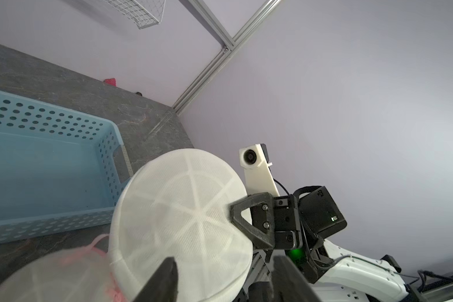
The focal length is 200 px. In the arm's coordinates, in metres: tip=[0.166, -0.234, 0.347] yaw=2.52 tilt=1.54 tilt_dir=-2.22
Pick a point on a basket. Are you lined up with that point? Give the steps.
Basket: pixel (31, 181)
Going straight down, the gripper lands: below the image
Gap right in the image ≈ -0.151 m
Gap up in the image ≈ 0.219 m
Image right, in the arm's axes = (cos(yaw), sin(yaw)) = (cos(2.52), sin(2.52)) = (-0.813, 0.582)
Image up, in the arm's axes = (-sin(yaw), cos(yaw)) = (-0.582, -0.813)
Move = gap right × image right + gap up × image up = -0.151 × (-0.813, 0.582) + 0.219 × (-0.582, -0.813) = (-0.005, -0.266) m
Target = tip + move = (0.166, -0.234) + (-0.005, -0.266) = (0.161, -0.500) m
Distance to move = √((-0.005)² + (-0.266)²) = 0.266 m
Lined up (within 0.02 m)? 0.266 ≥ 0.02, so no
